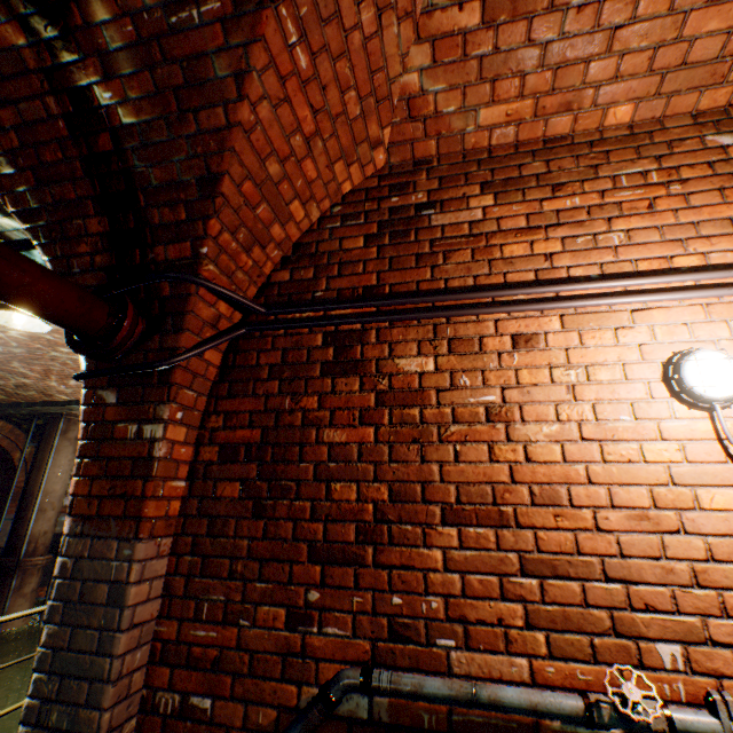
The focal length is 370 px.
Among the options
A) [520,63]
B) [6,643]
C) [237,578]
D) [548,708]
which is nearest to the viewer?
[548,708]

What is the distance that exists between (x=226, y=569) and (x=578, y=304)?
216 centimetres

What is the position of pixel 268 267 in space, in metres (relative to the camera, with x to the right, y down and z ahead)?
(-0.62, -0.62, 2.31)

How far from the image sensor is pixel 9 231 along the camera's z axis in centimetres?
313

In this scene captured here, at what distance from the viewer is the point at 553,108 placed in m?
2.08

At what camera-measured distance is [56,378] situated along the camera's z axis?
797 cm

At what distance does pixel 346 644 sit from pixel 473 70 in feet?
9.46

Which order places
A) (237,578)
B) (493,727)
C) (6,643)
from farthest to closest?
(6,643) > (237,578) > (493,727)

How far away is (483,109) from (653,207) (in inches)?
42.1

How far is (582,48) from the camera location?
1856mm

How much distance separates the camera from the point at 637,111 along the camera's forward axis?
2.07m

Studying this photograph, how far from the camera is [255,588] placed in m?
1.73

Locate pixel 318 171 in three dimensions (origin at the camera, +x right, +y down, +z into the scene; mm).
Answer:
(-282, -1157, 2172)

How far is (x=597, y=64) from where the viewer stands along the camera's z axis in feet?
6.25

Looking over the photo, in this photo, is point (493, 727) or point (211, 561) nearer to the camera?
point (493, 727)

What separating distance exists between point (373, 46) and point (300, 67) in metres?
0.41

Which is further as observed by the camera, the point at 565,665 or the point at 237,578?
the point at 237,578

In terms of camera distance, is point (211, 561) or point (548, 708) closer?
point (548, 708)

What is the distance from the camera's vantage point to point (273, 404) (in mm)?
2031

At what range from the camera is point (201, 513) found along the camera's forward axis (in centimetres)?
192

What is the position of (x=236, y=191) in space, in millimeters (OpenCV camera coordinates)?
(-662, -889, 1865)

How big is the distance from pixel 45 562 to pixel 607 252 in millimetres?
15018

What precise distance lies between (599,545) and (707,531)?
1.30ft
